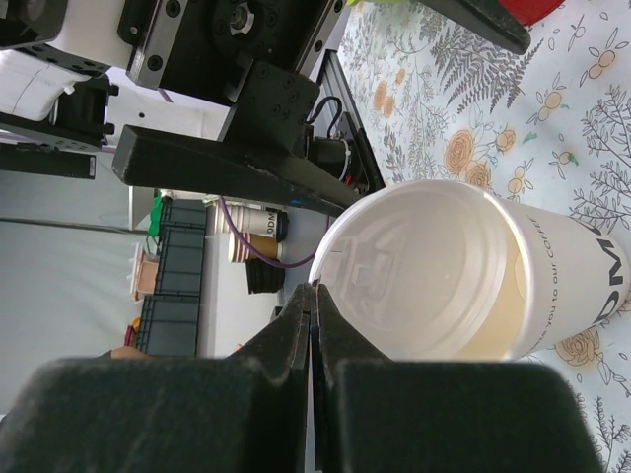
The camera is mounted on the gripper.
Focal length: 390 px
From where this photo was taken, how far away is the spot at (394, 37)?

501 mm

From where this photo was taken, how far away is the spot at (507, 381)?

33 mm

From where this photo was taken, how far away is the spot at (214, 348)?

2407 mm

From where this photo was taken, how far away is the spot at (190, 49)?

157 mm

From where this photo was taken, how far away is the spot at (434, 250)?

160 mm

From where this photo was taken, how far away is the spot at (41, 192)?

3173 mm

